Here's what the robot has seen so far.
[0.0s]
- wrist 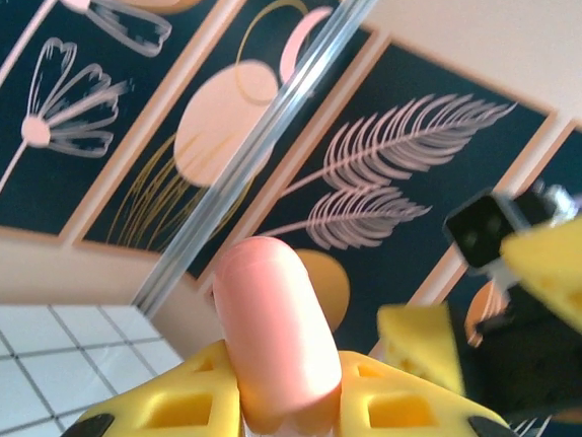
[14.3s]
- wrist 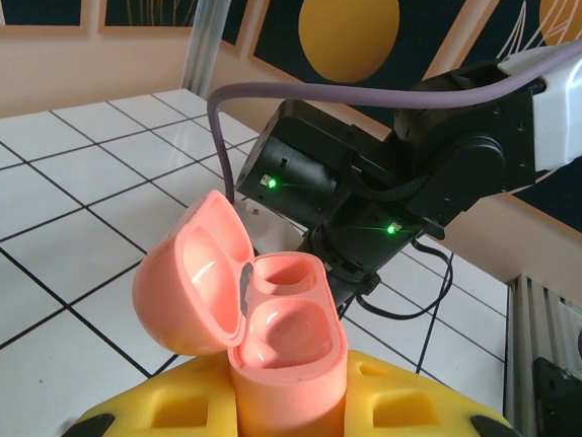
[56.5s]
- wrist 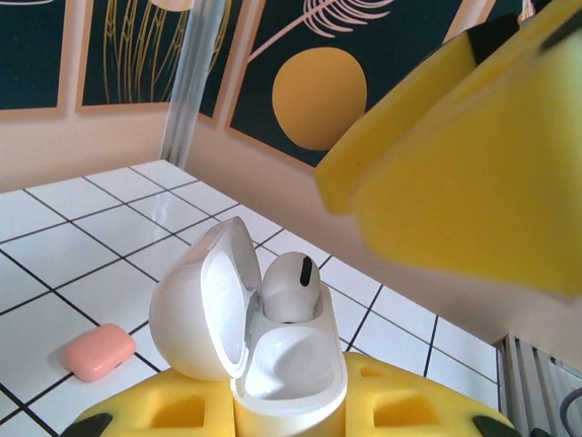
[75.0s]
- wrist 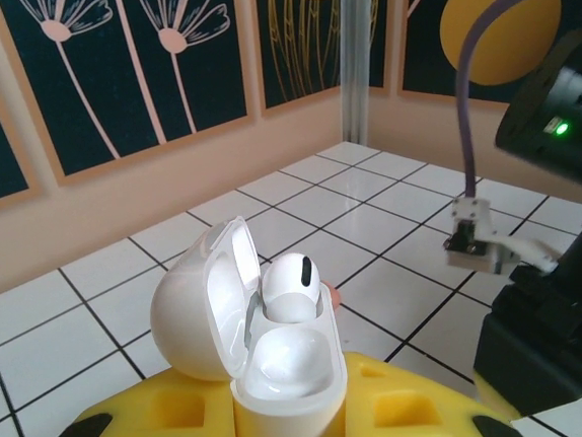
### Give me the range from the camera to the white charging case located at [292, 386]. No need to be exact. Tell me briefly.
71 millimeters.

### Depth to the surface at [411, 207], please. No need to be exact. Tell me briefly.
Approximately 608 millimeters.

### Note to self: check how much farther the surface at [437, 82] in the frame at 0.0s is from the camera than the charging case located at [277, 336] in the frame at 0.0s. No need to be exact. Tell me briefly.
About 665 millimeters further away.

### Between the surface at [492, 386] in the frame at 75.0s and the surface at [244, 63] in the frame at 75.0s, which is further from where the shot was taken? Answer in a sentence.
I think the surface at [244, 63] in the frame at 75.0s.

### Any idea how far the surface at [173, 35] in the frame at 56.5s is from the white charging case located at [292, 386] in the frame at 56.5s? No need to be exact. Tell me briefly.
766 millimeters

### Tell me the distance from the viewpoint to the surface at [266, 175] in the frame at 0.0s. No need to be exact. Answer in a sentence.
I'd estimate 814 millimeters.

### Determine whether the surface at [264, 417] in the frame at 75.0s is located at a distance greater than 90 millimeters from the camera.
No.

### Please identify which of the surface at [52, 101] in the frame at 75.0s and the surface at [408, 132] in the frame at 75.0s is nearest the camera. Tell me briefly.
Going with the surface at [52, 101] in the frame at 75.0s.

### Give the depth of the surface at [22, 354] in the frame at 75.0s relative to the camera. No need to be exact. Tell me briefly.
Close to 396 millimeters.

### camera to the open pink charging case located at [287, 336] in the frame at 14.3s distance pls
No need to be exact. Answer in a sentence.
The depth is 80 millimeters.

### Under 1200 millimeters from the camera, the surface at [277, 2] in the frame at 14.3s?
Yes.

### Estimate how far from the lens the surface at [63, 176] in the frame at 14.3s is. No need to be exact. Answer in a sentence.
Its depth is about 470 millimeters.

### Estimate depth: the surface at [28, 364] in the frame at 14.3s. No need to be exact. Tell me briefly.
293 millimeters or so.

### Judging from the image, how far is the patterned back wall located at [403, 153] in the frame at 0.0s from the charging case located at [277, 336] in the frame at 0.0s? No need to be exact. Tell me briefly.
Just about 707 millimeters.

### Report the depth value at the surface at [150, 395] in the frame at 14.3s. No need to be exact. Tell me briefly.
67 millimeters, roughly.

